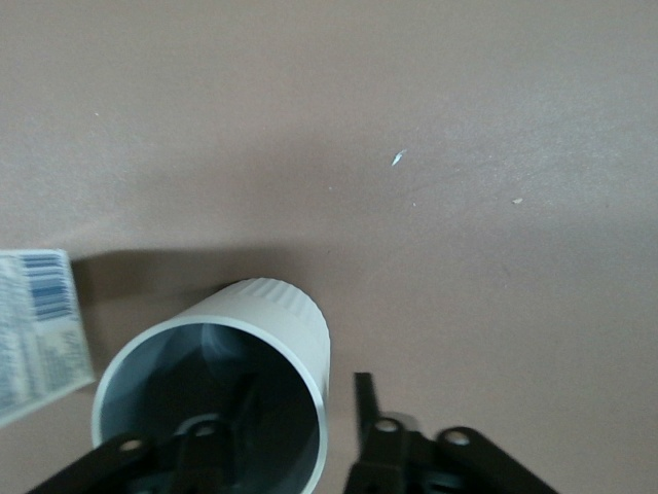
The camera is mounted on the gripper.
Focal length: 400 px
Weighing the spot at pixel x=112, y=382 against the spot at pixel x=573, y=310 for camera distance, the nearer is the spot at pixel x=112, y=382.
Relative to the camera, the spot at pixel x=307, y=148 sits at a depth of 0.213 m.
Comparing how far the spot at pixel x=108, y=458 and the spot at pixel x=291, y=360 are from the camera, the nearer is the spot at pixel x=108, y=458.
